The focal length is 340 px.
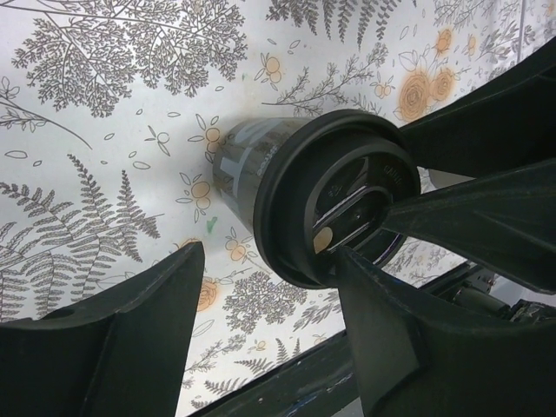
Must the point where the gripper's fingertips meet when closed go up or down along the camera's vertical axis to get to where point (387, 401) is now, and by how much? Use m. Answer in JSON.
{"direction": "down", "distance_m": 0.029}

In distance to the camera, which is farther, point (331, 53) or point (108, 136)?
point (331, 53)

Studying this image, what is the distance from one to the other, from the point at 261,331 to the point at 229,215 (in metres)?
0.12

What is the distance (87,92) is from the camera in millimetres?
175

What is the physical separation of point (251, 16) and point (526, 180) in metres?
0.17

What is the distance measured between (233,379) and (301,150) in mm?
243

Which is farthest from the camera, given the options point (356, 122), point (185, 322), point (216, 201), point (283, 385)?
point (283, 385)

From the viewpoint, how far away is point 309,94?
0.810ft

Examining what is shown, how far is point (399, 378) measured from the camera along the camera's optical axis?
7.6 centimetres

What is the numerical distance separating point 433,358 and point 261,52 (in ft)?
0.67

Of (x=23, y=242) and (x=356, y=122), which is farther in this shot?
(x=23, y=242)

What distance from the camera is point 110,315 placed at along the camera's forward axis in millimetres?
72

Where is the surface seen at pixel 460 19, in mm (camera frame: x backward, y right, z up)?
(-306, 171, 174)

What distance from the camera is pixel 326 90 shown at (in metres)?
0.25

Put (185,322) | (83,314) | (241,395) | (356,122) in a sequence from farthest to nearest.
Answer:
(241,395)
(356,122)
(185,322)
(83,314)

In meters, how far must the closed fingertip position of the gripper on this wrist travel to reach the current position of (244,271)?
0.13

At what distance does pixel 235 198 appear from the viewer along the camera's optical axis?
0.19 meters

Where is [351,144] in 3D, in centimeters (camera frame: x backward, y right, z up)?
(-14.0, 3.3, 2.8)

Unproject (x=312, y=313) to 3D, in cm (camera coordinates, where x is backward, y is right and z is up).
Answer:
(-33.3, 4.0, -9.9)

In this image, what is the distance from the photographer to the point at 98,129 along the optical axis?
18.3 cm

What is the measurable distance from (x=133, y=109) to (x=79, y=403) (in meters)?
0.16

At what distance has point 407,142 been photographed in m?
0.18

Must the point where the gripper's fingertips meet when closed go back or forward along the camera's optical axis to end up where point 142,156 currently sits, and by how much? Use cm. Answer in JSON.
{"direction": "forward", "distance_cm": 5.0}

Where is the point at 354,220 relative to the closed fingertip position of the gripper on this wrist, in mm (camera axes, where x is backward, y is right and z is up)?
(-10, 40, 14)

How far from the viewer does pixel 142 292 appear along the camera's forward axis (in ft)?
0.30

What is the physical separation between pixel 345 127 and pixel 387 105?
0.558 feet

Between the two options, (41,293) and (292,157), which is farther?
(41,293)
